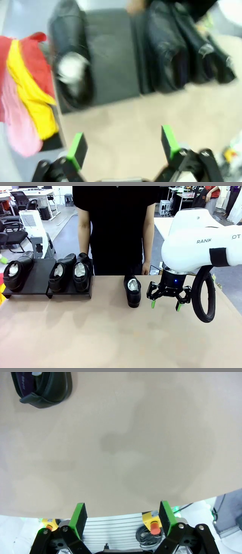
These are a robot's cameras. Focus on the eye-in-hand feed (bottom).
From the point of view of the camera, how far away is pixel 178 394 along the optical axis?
0.213 m

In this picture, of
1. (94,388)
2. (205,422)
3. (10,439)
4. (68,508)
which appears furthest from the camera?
(68,508)

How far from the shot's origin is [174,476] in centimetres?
30.2

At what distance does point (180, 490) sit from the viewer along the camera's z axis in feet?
1.062

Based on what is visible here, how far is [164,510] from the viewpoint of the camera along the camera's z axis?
118 mm

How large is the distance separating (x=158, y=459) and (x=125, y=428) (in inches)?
3.77

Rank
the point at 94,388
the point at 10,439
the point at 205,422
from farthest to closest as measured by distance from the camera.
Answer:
the point at 10,439 > the point at 205,422 > the point at 94,388

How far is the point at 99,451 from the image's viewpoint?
27.6cm

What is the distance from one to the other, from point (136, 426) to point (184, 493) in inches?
8.43

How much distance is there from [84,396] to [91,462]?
0.443 feet

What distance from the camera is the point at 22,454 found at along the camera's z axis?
0.281 meters

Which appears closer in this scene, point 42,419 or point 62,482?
point 42,419

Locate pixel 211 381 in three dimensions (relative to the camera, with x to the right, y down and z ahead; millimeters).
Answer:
(178, -166, 190)

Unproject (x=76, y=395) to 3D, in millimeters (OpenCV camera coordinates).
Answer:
(-82, -129, 219)

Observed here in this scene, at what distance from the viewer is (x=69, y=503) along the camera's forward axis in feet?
1.165

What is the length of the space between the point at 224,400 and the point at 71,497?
1.427ft

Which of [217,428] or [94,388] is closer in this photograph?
[94,388]

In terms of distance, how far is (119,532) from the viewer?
643mm

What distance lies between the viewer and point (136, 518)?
583mm

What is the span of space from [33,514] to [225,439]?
62.1 cm

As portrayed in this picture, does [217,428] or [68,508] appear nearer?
[217,428]

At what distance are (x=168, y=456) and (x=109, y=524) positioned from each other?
0.467 metres

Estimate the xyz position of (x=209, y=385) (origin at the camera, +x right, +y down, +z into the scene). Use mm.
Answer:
(173, -157, 195)
